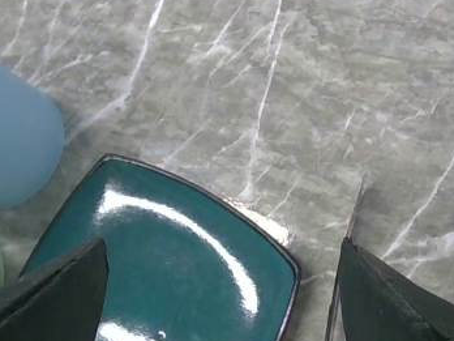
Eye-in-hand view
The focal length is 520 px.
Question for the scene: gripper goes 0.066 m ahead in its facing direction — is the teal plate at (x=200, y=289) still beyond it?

Yes

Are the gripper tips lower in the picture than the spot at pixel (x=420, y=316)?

No

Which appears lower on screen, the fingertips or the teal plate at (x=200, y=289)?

The teal plate at (x=200, y=289)

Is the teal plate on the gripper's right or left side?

Left

